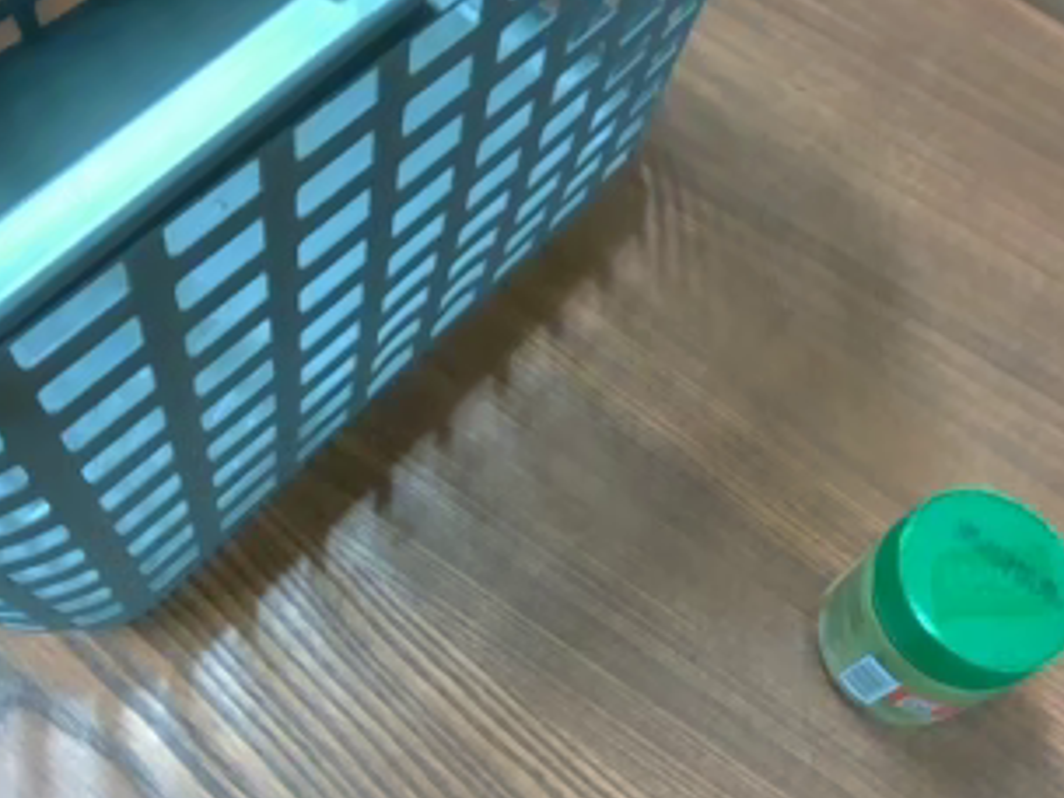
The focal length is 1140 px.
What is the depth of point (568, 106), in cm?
37.4
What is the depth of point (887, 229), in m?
0.562
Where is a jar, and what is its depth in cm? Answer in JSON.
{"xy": [953, 610], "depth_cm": 37.5}
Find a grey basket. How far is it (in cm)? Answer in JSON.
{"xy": [22, 92], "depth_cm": 51.0}
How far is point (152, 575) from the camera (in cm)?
37.0
